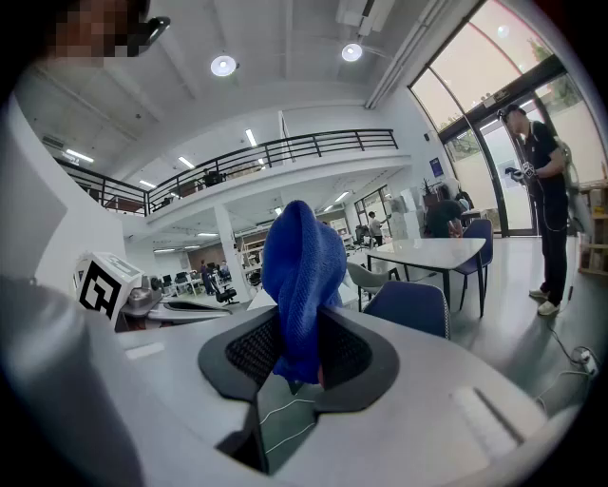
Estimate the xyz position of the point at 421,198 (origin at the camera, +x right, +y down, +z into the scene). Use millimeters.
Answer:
(2980, -1018, 2940)

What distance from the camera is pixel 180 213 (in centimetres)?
297.3

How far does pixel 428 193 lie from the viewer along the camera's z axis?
2813 millimetres

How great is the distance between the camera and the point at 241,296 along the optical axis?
10.354 ft

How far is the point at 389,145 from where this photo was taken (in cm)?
358.2

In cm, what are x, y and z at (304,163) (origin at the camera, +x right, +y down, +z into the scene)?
(3.8, -174.6, 308.9)

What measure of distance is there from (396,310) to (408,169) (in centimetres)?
481.8

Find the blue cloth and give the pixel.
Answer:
(302, 277)

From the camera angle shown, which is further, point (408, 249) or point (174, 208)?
point (174, 208)

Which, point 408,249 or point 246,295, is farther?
point 246,295

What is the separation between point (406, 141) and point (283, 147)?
3.643 m

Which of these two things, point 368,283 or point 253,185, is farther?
point 253,185

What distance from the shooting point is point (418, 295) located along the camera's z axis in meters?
0.473

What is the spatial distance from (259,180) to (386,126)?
4.534m

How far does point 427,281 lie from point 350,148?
361.7 cm

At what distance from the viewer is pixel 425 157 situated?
9.431ft

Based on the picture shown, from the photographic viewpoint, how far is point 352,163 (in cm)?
325.5

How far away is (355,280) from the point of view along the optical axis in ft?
4.476
